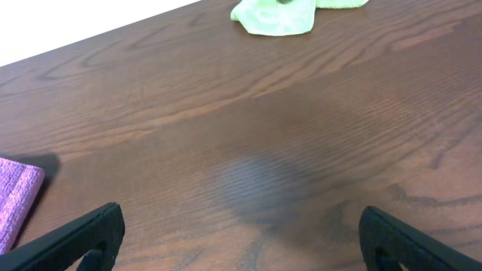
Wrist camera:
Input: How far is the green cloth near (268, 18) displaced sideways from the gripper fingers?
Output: right: 51 millimeters
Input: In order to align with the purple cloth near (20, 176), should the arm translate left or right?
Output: left
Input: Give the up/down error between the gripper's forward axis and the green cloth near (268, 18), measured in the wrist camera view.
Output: up: 80 millimeters
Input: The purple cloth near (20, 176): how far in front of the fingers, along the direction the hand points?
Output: about 192 millimeters
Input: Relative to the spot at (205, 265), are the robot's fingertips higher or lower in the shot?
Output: higher
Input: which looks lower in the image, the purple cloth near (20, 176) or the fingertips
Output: the fingertips
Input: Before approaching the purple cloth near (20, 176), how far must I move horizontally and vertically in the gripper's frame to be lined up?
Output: left: 287 millimeters, down: 111 millimeters
